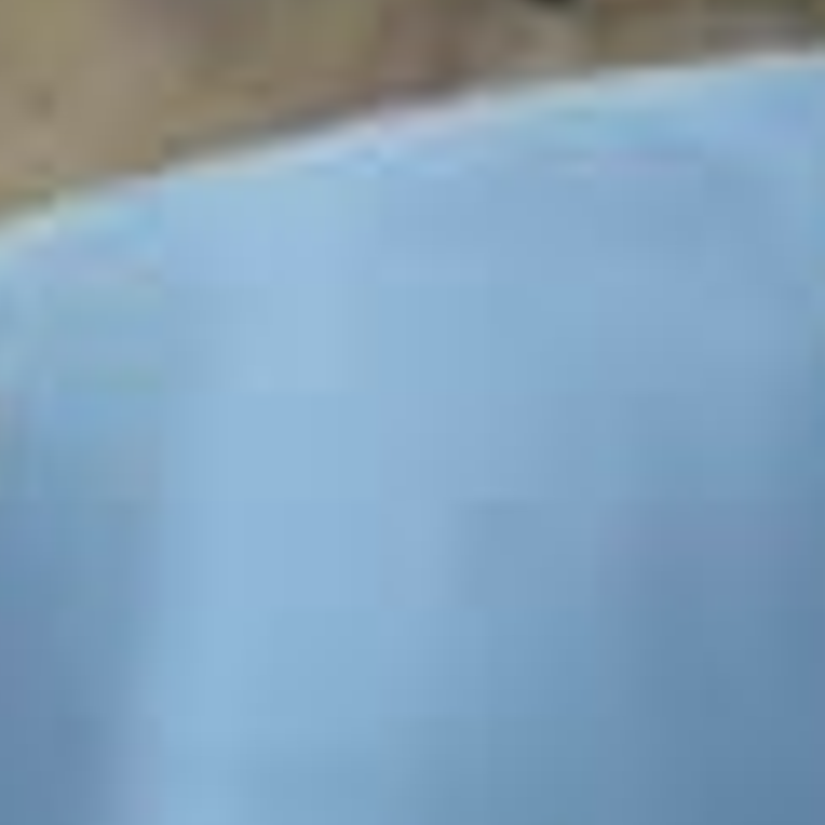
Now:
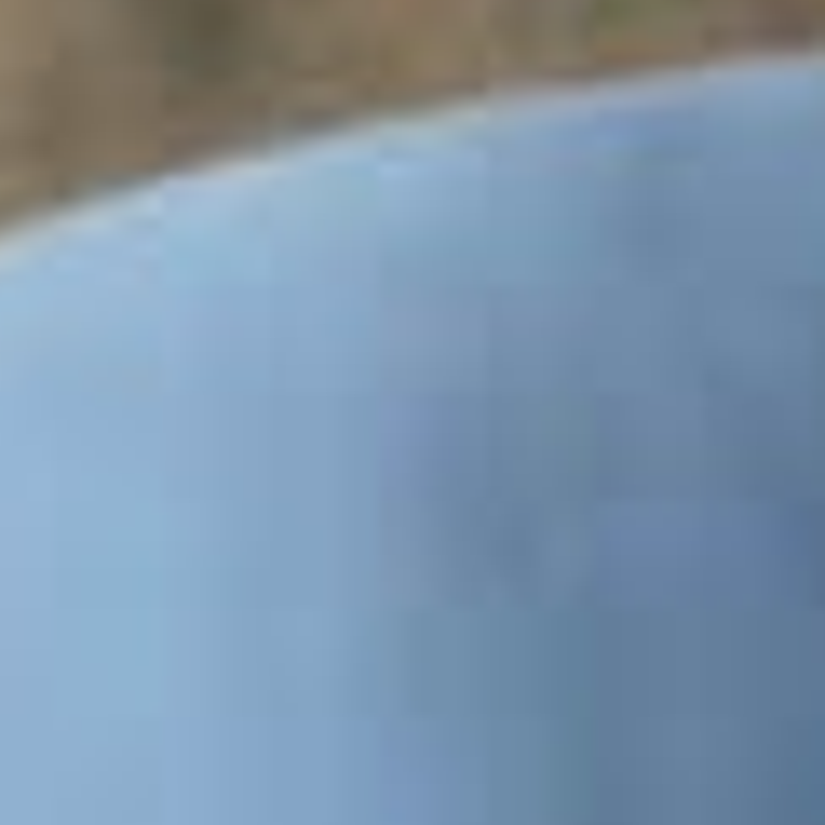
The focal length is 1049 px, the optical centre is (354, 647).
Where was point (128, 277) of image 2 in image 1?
[430, 132]
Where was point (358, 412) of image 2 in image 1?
[591, 188]
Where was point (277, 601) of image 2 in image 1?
[532, 287]
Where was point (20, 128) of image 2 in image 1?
hidden
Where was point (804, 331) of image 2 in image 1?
out of view
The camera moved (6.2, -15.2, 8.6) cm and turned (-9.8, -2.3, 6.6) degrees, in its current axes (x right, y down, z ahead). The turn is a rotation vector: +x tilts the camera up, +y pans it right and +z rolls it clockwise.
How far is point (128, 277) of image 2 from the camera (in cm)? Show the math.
Match in image 1: (430, 132)
Lens distortion: too large to triangulate
Depth ~ 20.9 cm
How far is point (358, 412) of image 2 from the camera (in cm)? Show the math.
Match in image 1: (591, 188)
Lens distortion: too large to triangulate
Depth ~ 17.6 cm
